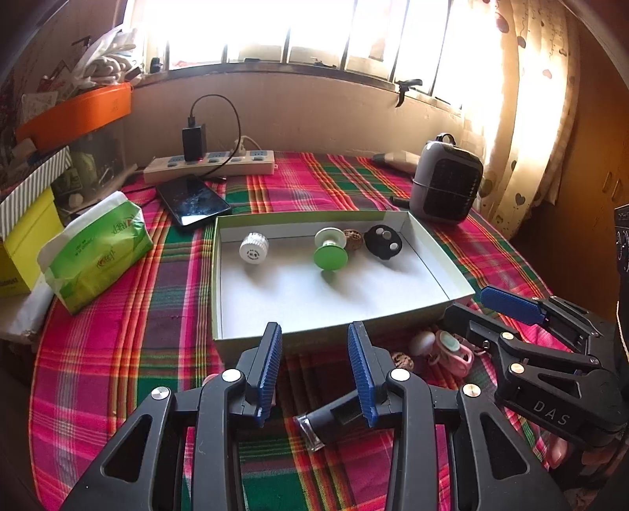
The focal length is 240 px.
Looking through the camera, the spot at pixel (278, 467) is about 4.5 inches away.
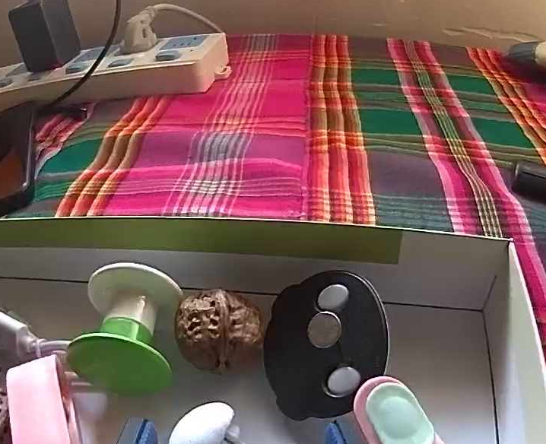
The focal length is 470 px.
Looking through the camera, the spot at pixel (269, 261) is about 6.3 inches away.
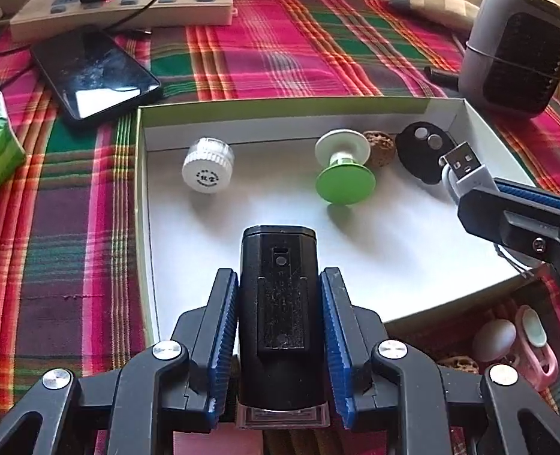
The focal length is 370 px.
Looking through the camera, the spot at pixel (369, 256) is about 7.8 inches away.
